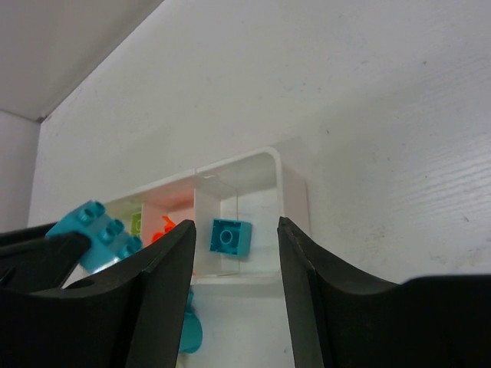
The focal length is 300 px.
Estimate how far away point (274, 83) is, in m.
0.314
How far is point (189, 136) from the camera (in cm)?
38.1
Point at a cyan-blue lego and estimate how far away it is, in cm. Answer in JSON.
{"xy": [231, 234], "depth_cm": 27.8}
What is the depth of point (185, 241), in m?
0.123
